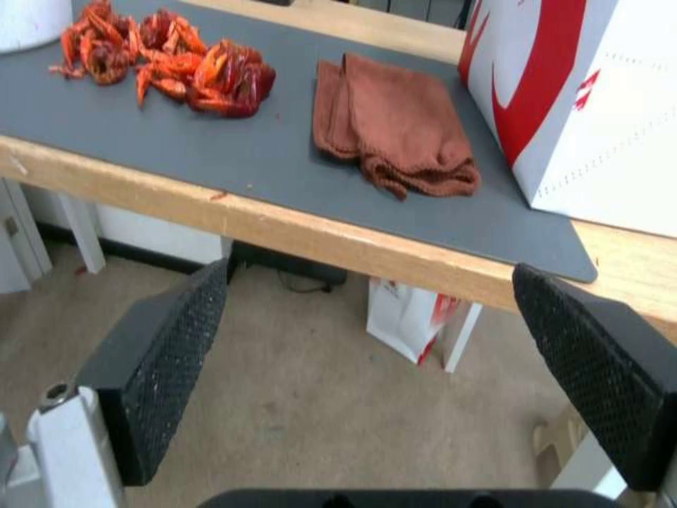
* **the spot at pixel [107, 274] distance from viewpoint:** 1.191 m.
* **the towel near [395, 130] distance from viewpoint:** 0.323 m.
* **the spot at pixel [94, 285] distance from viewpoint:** 1.158 m.
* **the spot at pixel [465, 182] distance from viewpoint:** 0.289 m.
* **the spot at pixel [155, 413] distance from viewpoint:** 0.078 m.
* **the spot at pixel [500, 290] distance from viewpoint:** 0.234 m.
